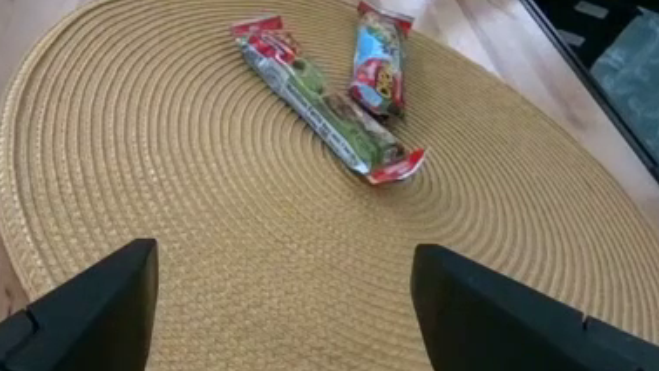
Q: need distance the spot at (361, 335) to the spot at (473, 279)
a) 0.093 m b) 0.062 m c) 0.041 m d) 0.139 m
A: d
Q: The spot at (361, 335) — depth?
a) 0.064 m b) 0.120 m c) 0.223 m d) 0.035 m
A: c
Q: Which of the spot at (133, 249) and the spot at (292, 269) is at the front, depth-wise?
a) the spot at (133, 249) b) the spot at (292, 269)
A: a
